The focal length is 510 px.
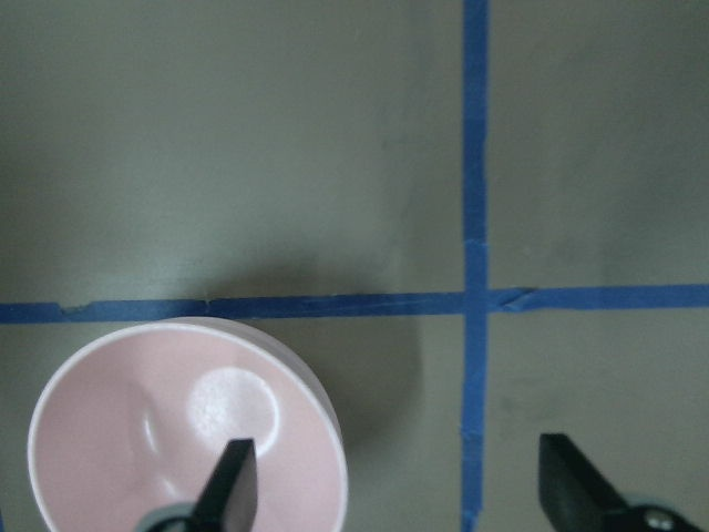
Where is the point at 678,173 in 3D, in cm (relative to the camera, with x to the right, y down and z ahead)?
(12.9, -3.8, 20.5)

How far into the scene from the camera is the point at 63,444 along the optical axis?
20.2cm

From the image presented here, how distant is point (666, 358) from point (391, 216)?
0.132 m

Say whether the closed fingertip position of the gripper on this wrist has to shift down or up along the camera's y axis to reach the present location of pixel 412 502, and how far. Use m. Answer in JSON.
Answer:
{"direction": "down", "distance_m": 0.053}

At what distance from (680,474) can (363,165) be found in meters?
0.196

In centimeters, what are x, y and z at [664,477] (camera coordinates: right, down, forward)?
(13.8, 9.4, 22.9)

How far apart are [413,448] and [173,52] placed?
0.201m

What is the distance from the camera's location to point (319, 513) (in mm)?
207

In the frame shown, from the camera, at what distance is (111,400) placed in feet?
0.717

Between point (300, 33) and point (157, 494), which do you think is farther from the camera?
point (157, 494)

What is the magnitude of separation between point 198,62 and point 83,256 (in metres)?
0.101

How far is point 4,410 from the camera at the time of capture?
25.1 cm

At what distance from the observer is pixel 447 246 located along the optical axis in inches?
8.58

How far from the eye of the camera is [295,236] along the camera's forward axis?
0.223m

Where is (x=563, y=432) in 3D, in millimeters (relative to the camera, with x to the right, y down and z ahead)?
(93, 74, 229)

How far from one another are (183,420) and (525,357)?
15.9 centimetres

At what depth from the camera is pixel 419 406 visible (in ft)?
0.762

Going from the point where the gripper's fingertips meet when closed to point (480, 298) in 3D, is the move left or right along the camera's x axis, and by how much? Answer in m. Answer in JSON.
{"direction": "right", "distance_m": 0.041}

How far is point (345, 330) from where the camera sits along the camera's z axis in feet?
0.750

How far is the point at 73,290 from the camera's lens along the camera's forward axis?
236 millimetres

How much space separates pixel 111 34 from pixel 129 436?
0.174 metres

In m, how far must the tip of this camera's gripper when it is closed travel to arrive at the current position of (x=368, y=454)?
0.084

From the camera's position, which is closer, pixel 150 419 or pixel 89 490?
pixel 89 490

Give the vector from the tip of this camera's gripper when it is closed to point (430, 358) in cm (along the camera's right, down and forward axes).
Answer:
(2.1, -1.8, 6.7)

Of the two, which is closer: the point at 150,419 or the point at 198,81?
the point at 198,81
